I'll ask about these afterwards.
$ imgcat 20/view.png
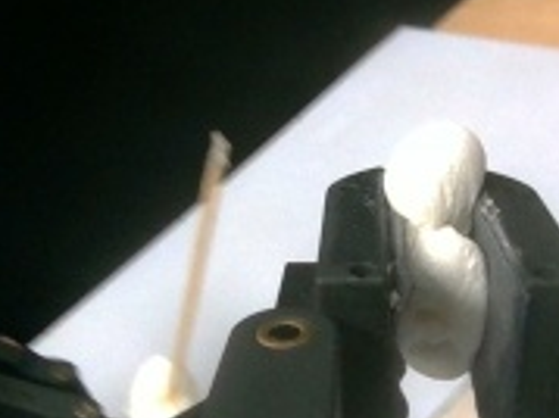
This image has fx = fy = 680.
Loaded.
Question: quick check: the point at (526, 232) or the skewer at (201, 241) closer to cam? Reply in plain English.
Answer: Closer: the point at (526, 232)

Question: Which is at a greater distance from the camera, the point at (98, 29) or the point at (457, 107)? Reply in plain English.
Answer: The point at (98, 29) is further.

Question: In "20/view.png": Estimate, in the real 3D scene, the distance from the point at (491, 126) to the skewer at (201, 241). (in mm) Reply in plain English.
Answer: Around 202mm.

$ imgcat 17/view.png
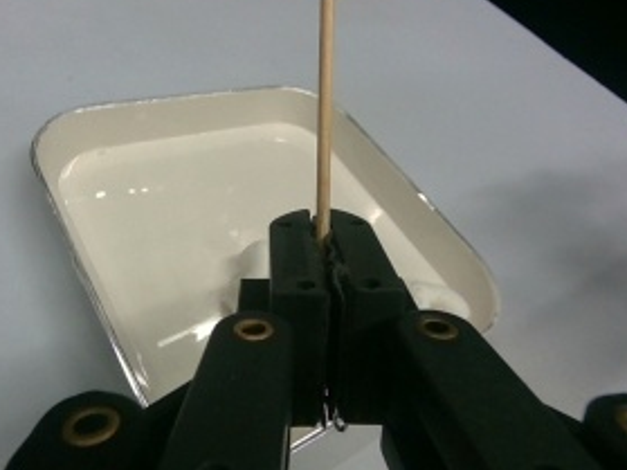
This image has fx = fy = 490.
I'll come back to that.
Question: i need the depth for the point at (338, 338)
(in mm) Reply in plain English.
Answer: The depth is 81mm.

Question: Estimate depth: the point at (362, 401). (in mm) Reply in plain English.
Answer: 82mm or so.

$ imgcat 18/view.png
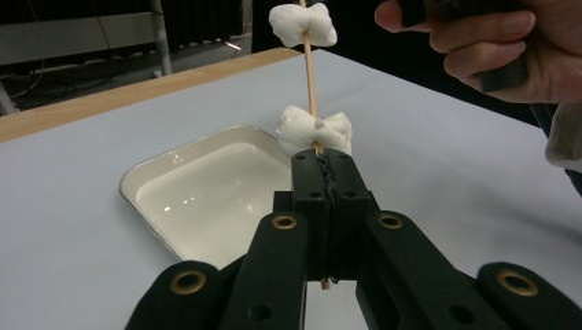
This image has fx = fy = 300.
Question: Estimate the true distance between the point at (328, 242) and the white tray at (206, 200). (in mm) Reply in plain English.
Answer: Estimated: 198mm.

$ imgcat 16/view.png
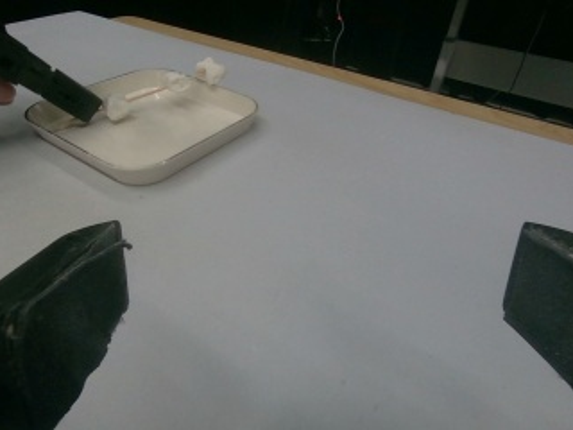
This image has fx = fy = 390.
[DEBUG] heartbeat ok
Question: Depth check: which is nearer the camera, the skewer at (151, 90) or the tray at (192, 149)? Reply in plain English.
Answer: It's the tray.

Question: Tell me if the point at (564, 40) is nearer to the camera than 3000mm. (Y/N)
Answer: Y

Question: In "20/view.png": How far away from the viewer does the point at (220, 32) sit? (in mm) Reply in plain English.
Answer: Close to 1005mm.

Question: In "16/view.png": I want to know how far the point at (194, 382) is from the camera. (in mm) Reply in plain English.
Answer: Depth: 164mm.

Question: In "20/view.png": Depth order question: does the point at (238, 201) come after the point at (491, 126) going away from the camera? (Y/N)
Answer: Y

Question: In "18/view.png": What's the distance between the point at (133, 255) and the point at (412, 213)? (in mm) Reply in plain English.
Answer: I get 234mm.

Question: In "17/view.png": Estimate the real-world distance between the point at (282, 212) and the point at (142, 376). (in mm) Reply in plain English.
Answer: roughly 95mm

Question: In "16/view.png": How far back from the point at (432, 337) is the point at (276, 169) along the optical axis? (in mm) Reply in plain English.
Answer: It's 107mm farther away.

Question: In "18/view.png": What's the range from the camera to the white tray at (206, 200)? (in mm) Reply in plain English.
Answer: I'd say 260mm.

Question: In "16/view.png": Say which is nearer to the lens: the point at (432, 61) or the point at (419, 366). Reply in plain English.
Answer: Going with the point at (419, 366).

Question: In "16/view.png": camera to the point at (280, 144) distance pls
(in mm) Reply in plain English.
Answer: Estimated at 327mm.

